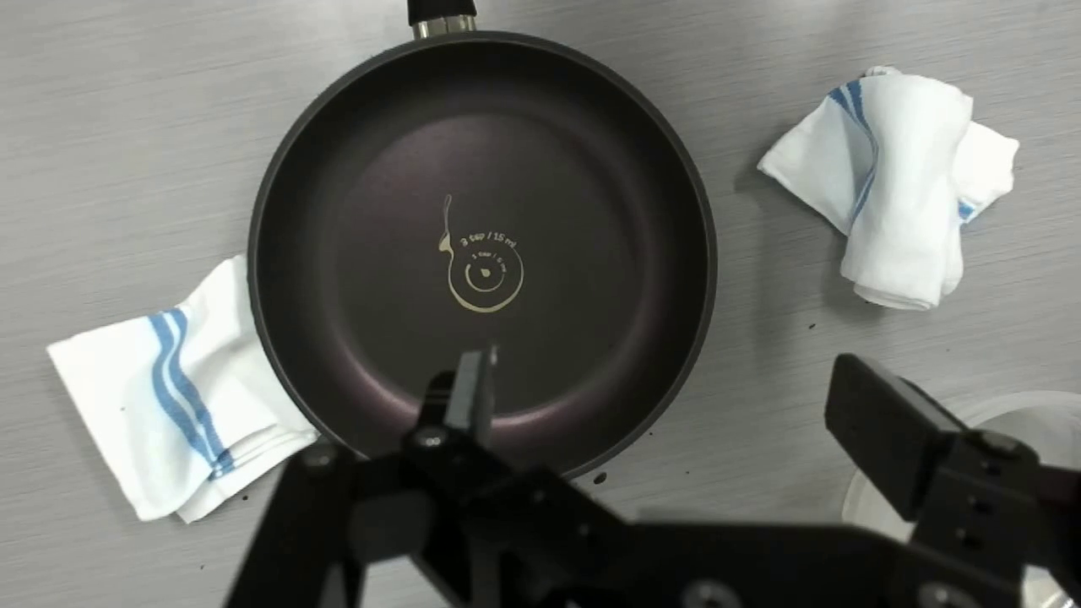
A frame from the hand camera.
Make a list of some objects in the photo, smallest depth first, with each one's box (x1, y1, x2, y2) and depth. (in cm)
- white towel: [758, 68, 1019, 310]; 41.3 cm
- black frying pan: [248, 31, 716, 474]; 46.0 cm
- white towel: [47, 256, 317, 523]; 46.4 cm
- clear plastic container: [841, 391, 1081, 608]; 49.6 cm

